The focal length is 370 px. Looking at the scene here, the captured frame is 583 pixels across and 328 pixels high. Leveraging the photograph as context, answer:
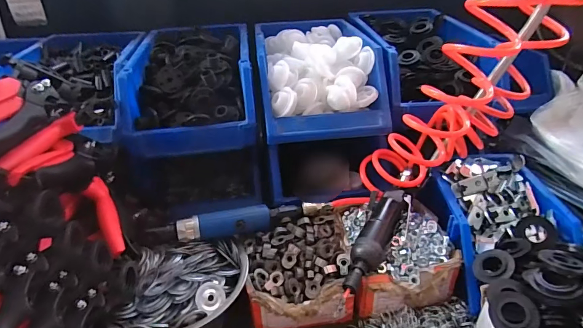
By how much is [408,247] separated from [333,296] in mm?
128

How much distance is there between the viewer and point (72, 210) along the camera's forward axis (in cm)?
50.2

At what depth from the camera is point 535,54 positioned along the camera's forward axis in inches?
28.28

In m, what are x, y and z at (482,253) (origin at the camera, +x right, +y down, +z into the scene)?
(0.241, 0.114, 0.461)

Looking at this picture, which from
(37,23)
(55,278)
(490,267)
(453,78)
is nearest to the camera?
(55,278)

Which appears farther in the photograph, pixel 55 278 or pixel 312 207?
pixel 312 207

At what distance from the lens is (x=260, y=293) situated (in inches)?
17.15

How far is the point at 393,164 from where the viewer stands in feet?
1.948

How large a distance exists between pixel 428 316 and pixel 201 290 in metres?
0.283

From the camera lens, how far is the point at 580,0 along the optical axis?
1.451 feet

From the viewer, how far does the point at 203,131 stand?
0.565 m

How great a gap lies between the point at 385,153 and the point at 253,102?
0.224 m

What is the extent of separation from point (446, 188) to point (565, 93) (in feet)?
1.105

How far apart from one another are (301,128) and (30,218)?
1.158 ft

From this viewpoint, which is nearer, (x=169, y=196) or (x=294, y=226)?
(x=294, y=226)

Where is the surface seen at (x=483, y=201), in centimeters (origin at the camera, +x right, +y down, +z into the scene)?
(27.4, 5.3, 52.3)

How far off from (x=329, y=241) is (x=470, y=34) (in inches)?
20.11

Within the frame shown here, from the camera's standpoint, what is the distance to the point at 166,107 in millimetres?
582

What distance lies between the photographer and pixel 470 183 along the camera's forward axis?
1.776ft

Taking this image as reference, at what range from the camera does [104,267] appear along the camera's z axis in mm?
415

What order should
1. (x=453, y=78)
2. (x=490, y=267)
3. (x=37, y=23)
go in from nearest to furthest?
1. (x=490, y=267)
2. (x=453, y=78)
3. (x=37, y=23)

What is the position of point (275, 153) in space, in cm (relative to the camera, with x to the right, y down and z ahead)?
(-2.7, -1.8, 60.2)

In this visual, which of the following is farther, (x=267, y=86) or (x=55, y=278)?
(x=267, y=86)
